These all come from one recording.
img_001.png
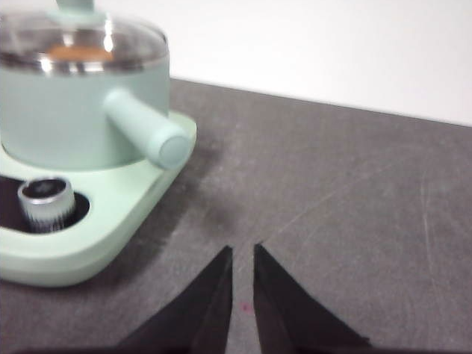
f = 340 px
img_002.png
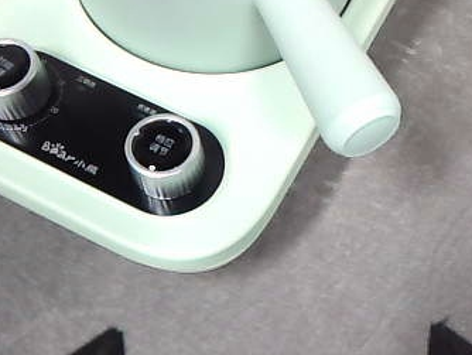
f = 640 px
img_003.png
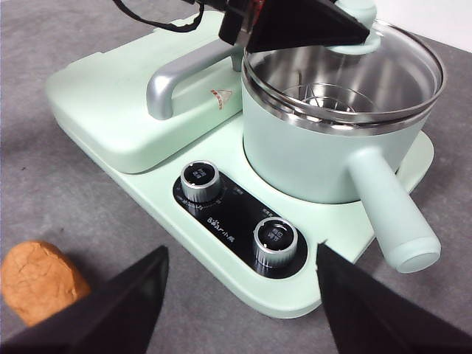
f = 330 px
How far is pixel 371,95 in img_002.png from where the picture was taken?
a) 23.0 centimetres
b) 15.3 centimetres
a

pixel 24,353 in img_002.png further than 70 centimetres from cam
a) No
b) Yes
a

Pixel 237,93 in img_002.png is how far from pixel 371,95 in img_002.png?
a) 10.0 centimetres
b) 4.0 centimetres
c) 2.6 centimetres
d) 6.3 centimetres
a

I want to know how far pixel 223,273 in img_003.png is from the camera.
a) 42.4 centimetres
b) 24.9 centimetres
b

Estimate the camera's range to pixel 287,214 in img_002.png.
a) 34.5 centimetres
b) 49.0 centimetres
a

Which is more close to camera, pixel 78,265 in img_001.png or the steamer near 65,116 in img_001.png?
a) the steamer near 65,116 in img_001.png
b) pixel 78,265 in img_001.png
b

